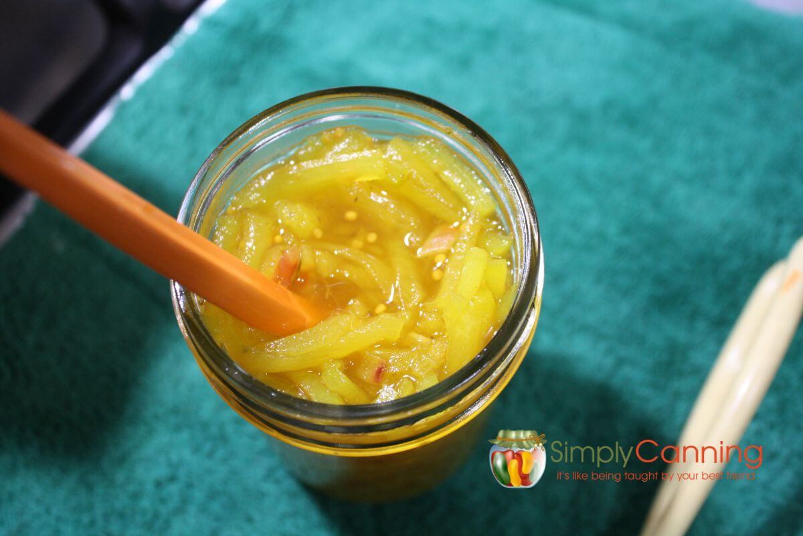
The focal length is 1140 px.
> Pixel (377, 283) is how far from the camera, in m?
0.238 meters
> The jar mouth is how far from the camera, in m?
0.213 meters
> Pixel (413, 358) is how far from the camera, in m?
0.225 meters
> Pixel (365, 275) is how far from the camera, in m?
0.238 meters
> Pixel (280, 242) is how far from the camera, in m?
0.239 meters
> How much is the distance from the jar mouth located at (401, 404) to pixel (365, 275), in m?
0.035 meters
